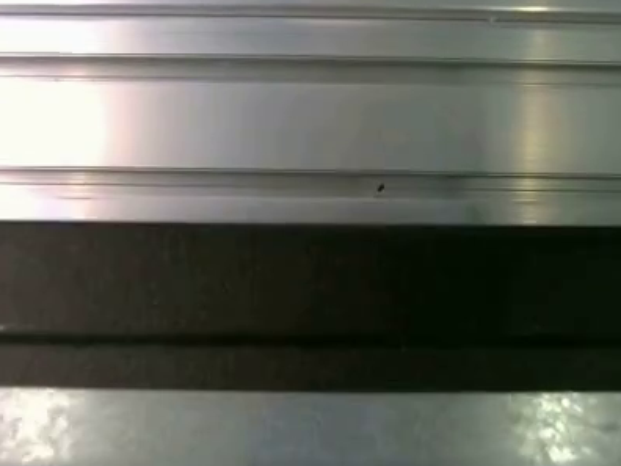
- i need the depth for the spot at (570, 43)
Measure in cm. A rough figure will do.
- ~21 centimetres
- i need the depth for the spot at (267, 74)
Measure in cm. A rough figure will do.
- ~22 centimetres
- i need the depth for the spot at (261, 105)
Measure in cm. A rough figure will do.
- ~22 centimetres
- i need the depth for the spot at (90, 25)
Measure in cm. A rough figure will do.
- ~21 centimetres
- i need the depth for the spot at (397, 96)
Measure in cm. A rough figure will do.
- ~22 centimetres
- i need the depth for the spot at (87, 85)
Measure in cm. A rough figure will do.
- ~22 centimetres
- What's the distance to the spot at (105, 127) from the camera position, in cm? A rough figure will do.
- ~22 centimetres
